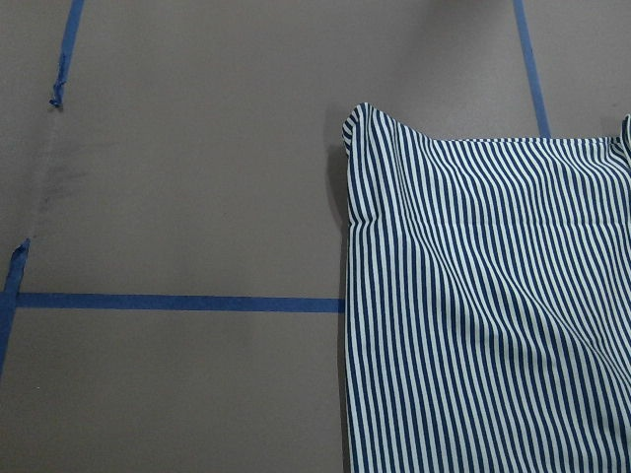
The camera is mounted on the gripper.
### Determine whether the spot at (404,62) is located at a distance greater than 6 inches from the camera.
yes

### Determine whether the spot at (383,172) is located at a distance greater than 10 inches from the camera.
yes

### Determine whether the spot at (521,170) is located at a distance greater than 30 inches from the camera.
no

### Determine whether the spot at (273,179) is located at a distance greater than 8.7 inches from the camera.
yes

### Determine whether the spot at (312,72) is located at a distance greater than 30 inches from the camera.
no

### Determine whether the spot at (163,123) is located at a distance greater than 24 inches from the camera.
no

